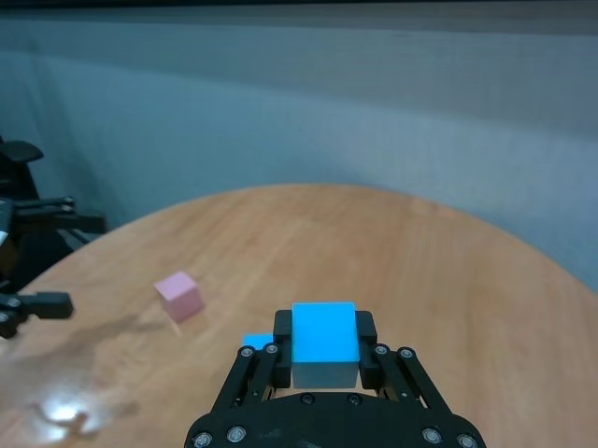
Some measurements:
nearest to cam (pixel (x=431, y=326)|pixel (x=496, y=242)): Pixel (x=431, y=326).
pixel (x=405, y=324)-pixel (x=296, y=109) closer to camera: Pixel (x=405, y=324).
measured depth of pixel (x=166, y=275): 0.40 m.
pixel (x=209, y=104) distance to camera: 0.70 m.
